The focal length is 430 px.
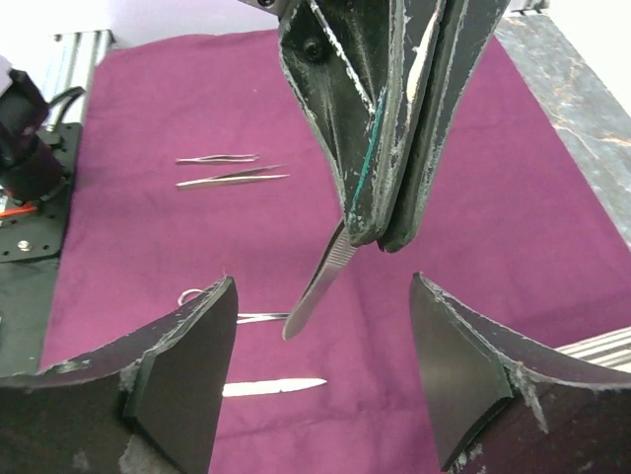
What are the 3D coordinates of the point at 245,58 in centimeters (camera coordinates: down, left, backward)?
(-26.3, 10.2, -63.0)

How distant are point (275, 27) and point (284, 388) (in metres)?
0.56

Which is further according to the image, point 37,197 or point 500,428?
point 37,197

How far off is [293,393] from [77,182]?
1.171 feet

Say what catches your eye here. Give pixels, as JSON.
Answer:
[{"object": "held steel tweezers", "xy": [315, 292]}]

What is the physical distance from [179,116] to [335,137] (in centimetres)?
48.6

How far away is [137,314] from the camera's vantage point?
1.375 feet

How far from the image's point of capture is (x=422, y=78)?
0.11 meters

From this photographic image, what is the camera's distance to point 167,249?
1.500ft

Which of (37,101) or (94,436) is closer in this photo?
(94,436)

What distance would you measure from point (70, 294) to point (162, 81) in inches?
12.96

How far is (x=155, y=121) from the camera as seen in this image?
562 mm

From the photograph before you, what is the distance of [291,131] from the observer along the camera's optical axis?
547mm

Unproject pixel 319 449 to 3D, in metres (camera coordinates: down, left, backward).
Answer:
(0.176, -0.004, -0.351)

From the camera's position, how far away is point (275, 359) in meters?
0.39

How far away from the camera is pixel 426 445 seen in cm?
35.0

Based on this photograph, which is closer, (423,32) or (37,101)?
(423,32)

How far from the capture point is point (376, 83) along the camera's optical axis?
0.12 metres
